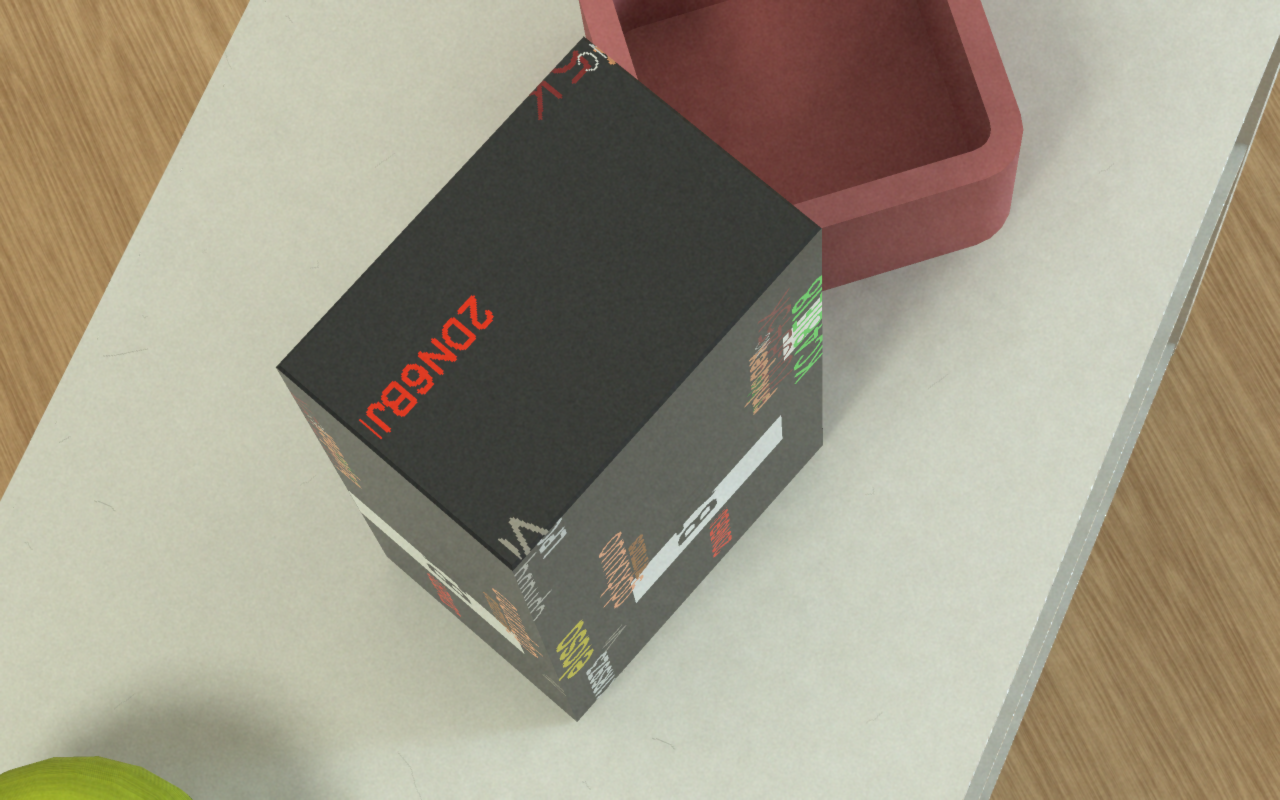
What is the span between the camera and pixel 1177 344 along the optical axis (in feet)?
4.335

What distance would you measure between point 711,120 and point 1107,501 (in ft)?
1.612

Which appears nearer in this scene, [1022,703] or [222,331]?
[222,331]

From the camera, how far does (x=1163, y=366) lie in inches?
51.40

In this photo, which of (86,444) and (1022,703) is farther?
(1022,703)

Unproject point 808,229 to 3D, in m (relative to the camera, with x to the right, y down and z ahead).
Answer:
(0.034, -0.035, 0.655)

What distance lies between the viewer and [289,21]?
33.94 inches

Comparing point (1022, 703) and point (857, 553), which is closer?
point (857, 553)

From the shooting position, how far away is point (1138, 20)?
0.849m

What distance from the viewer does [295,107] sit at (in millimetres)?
855

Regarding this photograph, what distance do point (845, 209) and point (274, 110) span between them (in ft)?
0.544

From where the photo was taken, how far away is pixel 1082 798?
127.6 centimetres

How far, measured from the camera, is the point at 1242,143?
1.084 m

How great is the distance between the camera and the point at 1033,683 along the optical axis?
50.14 inches

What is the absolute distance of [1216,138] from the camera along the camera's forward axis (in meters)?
0.839

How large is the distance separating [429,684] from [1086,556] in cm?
52.9

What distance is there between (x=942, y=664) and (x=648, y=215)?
19.5 cm

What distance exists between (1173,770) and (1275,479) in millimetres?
127

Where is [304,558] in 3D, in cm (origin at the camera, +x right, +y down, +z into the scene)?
(-8.6, 4.0, 82.2)

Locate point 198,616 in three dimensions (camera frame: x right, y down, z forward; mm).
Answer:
(-112, 55, 819)

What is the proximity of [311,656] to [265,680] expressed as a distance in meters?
0.013
